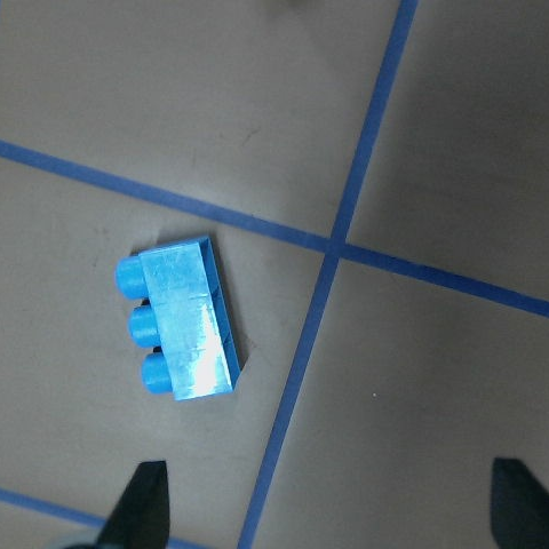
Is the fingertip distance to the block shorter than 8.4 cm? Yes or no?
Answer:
no
